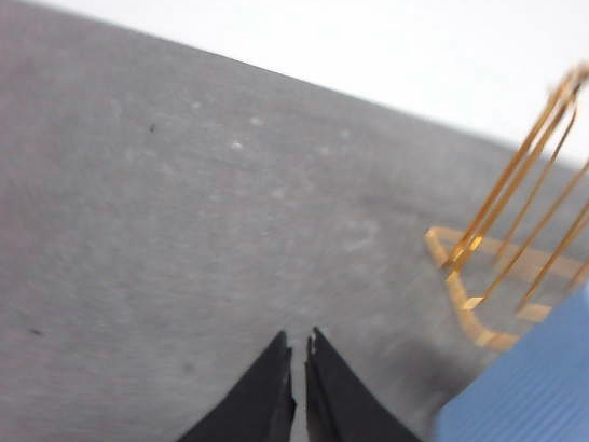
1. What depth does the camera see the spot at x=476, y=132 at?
0.772m.
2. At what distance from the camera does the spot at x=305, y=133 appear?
0.556m.
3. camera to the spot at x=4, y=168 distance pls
0.334m.
